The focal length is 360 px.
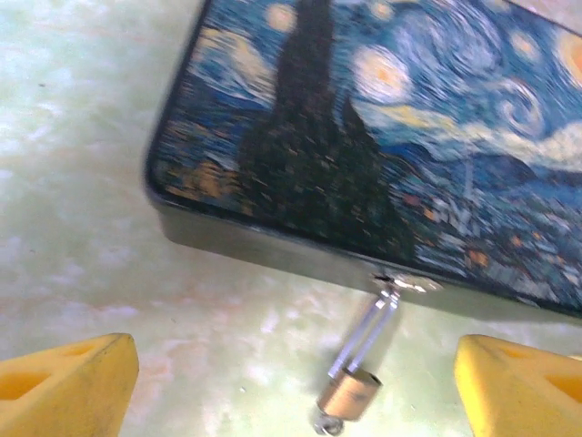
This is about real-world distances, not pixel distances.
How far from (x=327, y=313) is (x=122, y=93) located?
0.19m

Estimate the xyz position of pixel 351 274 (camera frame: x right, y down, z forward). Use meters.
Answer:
(0.030, 0.028, 0.180)

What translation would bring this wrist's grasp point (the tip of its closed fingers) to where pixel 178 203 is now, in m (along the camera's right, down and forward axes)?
(-0.041, -0.035, 0.033)

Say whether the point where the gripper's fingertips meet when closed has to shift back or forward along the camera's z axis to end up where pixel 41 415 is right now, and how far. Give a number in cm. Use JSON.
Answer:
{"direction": "back", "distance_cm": 3.5}

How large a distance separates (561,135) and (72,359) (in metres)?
0.24

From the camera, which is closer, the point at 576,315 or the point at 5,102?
the point at 576,315

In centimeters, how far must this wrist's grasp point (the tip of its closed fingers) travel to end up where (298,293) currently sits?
12.6

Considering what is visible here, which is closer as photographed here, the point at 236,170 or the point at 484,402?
the point at 484,402

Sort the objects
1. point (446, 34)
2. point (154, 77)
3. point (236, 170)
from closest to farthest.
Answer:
point (236, 170) → point (446, 34) → point (154, 77)

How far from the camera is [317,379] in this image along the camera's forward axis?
0.690 feet

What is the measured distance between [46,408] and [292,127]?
0.12 metres

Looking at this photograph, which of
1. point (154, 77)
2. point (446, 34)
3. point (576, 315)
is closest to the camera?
point (576, 315)

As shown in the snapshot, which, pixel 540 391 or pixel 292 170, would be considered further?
pixel 292 170

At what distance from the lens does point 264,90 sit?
15.0 centimetres

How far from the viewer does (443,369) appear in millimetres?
234

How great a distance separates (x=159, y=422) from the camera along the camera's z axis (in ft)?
0.60

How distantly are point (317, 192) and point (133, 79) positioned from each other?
0.511ft

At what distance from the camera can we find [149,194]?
0.418 feet

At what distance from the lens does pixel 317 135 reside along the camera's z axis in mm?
152

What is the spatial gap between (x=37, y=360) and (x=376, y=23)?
18.9 cm

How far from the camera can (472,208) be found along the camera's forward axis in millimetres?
164

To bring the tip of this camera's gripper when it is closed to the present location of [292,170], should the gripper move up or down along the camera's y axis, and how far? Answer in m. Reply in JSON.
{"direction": "up", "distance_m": 0.049}

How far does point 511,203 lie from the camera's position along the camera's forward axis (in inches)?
6.75

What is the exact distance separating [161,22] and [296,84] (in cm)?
14.4

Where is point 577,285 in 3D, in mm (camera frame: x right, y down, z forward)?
(138, 32, 170)

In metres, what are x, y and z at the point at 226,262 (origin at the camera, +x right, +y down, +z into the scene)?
(-0.038, 0.026, 0.212)

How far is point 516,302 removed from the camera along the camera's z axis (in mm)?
160
